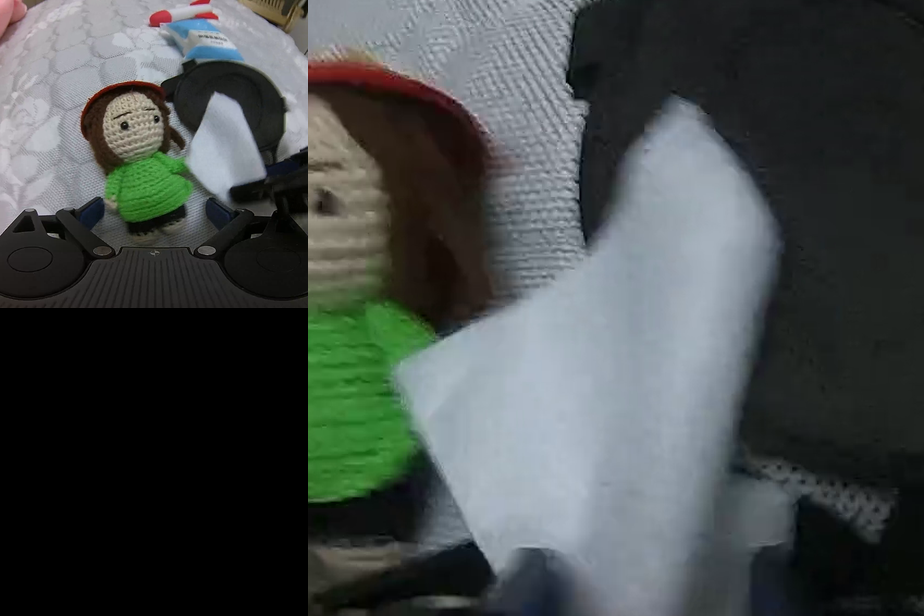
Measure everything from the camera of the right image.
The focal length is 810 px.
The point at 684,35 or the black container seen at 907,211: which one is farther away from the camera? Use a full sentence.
Comparing the point at 684,35 with the black container seen at 907,211, the object at greater depth is the point at 684,35.
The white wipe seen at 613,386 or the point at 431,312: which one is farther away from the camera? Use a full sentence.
Comparing the white wipe seen at 613,386 with the point at 431,312, the object at greater depth is the point at 431,312.
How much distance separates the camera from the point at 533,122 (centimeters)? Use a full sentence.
Relative to the camera, the point at 533,122 sits at a depth of 22.3 centimeters.
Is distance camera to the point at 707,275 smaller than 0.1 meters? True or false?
false
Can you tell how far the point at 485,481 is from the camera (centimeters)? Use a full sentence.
From the lens, the point at 485,481 is about 14.9 centimeters away.
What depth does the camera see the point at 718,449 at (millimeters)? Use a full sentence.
The point at 718,449 has a depth from the camera of 132 millimeters.
